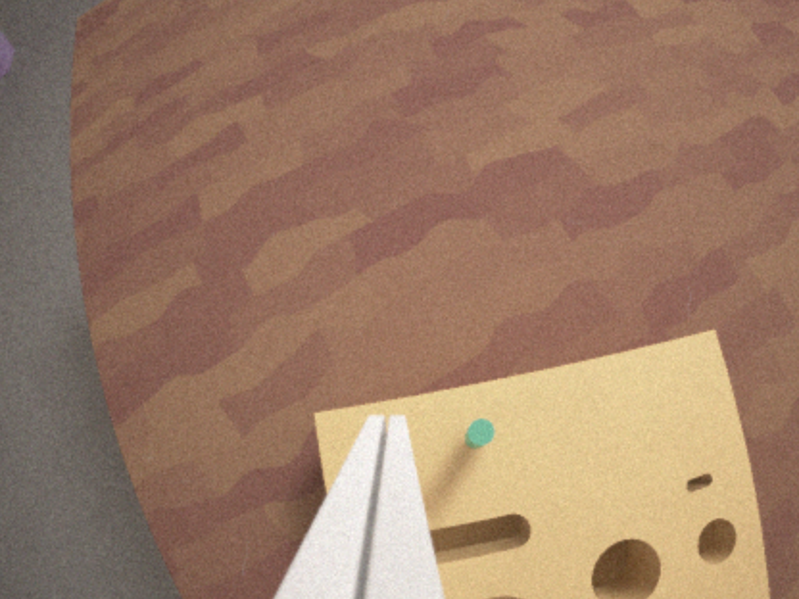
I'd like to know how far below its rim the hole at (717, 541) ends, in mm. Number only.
23
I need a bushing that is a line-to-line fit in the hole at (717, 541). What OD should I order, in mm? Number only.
23
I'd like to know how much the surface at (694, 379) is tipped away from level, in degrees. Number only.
0
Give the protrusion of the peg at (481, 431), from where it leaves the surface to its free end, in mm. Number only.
42
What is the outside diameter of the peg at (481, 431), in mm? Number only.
9
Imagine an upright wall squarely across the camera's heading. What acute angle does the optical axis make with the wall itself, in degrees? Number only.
21
